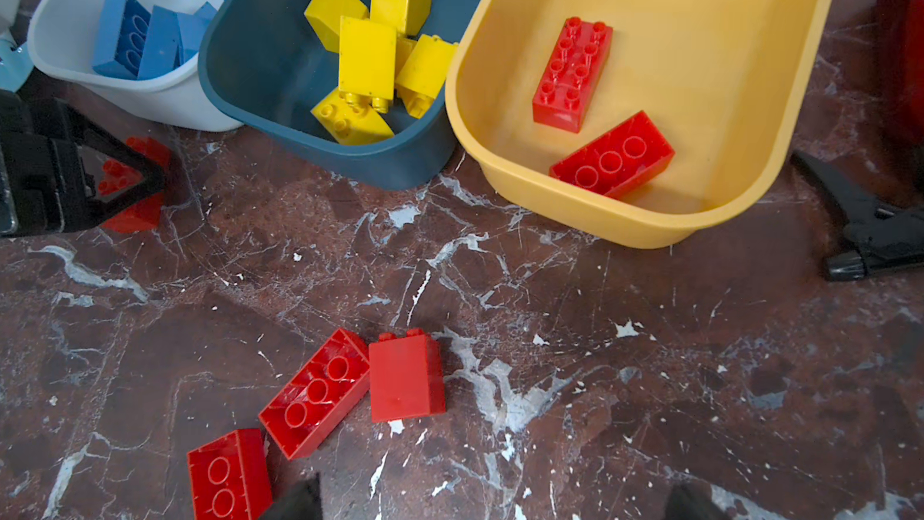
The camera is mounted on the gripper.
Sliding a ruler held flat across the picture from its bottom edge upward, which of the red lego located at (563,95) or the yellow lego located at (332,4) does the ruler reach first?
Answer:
The red lego.
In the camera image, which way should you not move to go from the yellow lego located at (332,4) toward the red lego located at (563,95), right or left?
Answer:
Left.
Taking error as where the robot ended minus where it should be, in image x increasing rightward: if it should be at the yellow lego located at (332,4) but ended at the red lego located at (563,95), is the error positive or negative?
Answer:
Positive.
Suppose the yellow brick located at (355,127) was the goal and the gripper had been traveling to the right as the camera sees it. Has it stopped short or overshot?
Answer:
Overshot.
